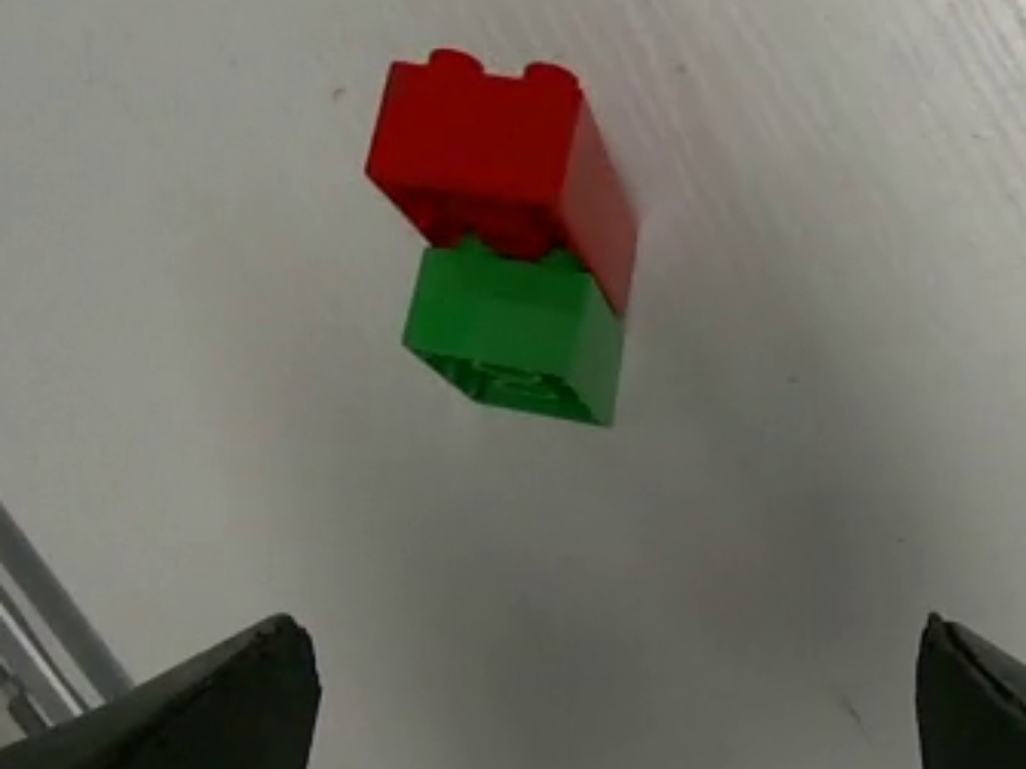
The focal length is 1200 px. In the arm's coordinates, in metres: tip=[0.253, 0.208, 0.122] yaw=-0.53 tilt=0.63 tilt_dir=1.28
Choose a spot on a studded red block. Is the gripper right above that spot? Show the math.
Studded red block: at (497, 157)
Where the gripper would land: (729, 449)
Offset right in the picture ≈ -0.030 m
Offset up in the picture ≈ 0.059 m
Picture right, in the arm's axes = (cos(yaw), sin(yaw)) = (cos(-0.53), sin(-0.53)) = (0.863, -0.506)
Picture up, in the arm's axes = (-sin(yaw), cos(yaw)) = (0.506, 0.863)
Move = offset right * picture right + offset up * picture up = -0.030 * (0.863, -0.506) + 0.059 * (0.506, 0.863) = (0.004, 0.066) m
New position = tip + move = (0.253, 0.208) + (0.004, 0.066) = (0.257, 0.274) m
Distance to move = sqrt(0.004^2 + 0.066^2) = 0.066 m
Lined up (within 0.02 m)? 0.066 >= 0.02, so no
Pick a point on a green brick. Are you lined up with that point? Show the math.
Green brick: at (519, 332)
Where the gripper would land: (729, 449)
Offset right in the picture ≈ -0.034 m
Offset up in the picture ≈ 0.029 m
Picture right, in the arm's axes = (cos(yaw), sin(yaw)) = (cos(-0.53), sin(-0.53)) = (0.863, -0.506)
Picture up, in the arm's axes = (-sin(yaw), cos(yaw)) = (0.506, 0.863)
Move = offset right * picture right + offset up * picture up = -0.034 * (0.863, -0.506) + 0.029 * (0.506, 0.863) = (-0.015, 0.042) m
New position = tip + move = (0.253, 0.208) + (-0.015, 0.042) = (0.238, 0.250) m
Distance to move = sqrt((-0.015)^2 + 0.042^2) = 0.045 m
Lined up (within 0.02 m)? 0.045 >= 0.02, so no
